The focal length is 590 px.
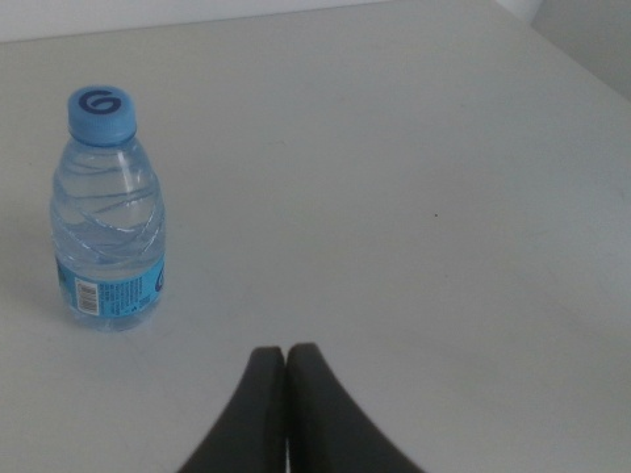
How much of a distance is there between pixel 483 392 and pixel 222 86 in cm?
36.8

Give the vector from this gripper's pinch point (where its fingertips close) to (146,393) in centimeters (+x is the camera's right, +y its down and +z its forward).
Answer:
(-9.9, 6.6, 23.7)

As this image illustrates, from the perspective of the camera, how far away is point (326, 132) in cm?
56.7

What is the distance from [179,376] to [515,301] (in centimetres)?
26.4

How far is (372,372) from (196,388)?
0.117 m

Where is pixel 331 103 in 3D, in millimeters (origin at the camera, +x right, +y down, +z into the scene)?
(16, -134, 600)

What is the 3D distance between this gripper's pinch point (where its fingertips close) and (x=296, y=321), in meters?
0.297

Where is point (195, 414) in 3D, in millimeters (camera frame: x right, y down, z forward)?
(-72, 107, 353)

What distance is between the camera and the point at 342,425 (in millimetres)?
84

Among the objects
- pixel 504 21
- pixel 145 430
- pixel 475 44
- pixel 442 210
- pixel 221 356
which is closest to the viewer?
pixel 145 430

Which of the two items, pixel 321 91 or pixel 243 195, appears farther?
pixel 321 91

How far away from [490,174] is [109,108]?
1.319 ft

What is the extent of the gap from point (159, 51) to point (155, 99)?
0.080 m

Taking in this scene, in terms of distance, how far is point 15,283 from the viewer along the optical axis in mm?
386

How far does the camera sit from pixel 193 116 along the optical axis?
0.541 meters

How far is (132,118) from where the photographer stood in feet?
0.910

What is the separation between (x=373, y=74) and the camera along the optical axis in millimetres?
653

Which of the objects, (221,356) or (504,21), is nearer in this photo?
(221,356)

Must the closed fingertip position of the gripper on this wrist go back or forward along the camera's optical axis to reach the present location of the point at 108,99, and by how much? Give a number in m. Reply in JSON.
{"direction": "forward", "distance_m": 0.154}

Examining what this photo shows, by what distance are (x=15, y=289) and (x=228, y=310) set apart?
0.141 meters

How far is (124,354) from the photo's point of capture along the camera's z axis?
1.214 feet

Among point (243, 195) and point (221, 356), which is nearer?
point (221, 356)

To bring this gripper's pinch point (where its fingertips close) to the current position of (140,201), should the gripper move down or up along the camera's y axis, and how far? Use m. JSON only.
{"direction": "up", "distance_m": 0.048}

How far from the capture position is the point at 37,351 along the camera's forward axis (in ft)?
1.174

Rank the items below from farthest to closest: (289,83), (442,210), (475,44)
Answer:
1. (475,44)
2. (289,83)
3. (442,210)

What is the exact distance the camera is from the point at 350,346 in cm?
41.0

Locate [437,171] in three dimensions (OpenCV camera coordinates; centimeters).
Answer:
(11.3, -6.1, 56.2)
